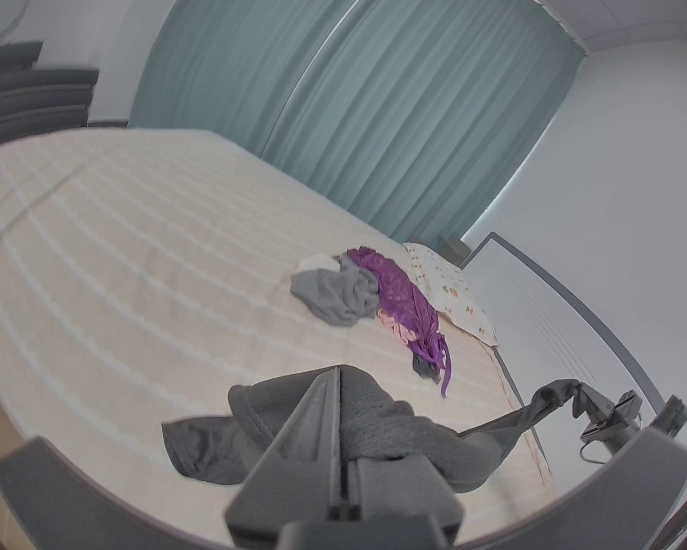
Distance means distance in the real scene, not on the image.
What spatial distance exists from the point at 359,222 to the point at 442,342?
0.887m

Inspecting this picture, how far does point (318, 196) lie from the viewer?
122.9 centimetres

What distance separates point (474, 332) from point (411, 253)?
23.62 inches

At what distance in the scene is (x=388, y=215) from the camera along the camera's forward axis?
163.6 cm

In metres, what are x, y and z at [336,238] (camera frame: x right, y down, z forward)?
(-0.028, -0.149, 0.892)

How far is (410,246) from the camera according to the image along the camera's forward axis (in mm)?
1385

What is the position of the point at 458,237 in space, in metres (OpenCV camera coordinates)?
(0.948, -0.306, 1.675)

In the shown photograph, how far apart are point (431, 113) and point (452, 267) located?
1.071m

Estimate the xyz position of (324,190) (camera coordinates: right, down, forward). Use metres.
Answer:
(-0.141, -0.628, 1.575)

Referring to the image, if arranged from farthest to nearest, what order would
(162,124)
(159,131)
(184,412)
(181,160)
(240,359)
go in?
1. (162,124)
2. (159,131)
3. (181,160)
4. (240,359)
5. (184,412)

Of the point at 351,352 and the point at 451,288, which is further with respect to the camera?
the point at 451,288

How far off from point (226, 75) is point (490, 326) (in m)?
2.399

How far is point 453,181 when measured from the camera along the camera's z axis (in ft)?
4.823

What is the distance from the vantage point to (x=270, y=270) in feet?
1.695

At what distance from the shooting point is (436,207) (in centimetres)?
159.2

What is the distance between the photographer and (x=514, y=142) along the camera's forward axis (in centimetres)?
123.8

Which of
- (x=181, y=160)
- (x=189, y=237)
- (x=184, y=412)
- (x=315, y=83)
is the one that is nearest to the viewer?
(x=184, y=412)

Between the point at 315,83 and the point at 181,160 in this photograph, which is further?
the point at 315,83

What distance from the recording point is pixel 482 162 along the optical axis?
1364 mm

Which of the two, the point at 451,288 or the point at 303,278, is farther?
the point at 451,288

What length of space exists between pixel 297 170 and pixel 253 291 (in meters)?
1.361

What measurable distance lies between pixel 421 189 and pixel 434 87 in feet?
2.449

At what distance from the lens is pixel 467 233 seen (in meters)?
1.619
